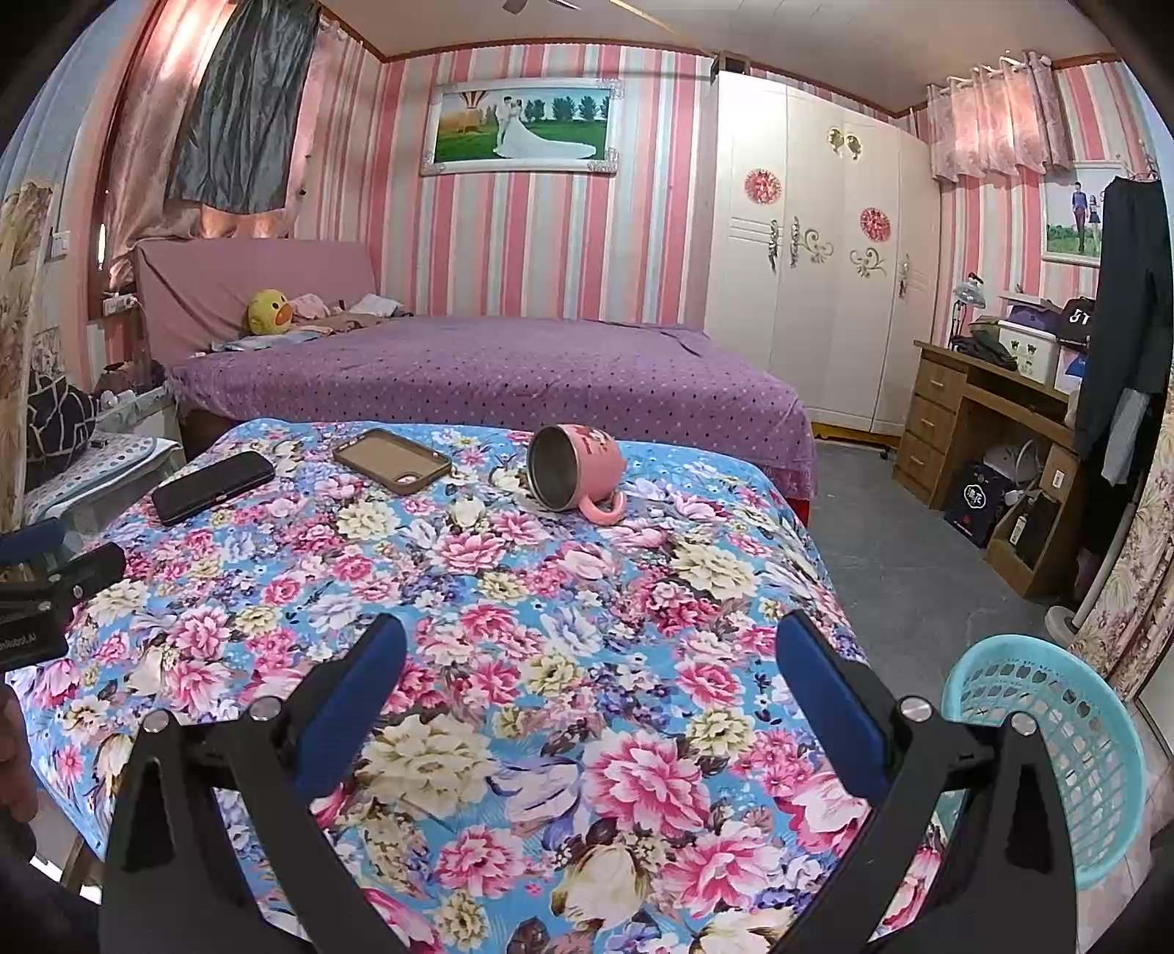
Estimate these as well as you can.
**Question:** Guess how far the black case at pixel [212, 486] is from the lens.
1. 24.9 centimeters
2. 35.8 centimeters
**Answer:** 2

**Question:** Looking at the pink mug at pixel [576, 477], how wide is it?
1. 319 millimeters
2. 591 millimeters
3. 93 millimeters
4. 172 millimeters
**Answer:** 3

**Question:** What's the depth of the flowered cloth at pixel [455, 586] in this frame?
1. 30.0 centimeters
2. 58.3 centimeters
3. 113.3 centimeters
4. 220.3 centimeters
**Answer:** 1

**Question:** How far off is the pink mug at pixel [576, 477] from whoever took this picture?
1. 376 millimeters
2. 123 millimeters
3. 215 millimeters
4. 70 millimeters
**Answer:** 1

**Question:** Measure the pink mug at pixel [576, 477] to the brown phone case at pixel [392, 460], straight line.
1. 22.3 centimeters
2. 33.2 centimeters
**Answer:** 1

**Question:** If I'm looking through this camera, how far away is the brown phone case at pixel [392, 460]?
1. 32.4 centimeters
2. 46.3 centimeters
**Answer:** 2

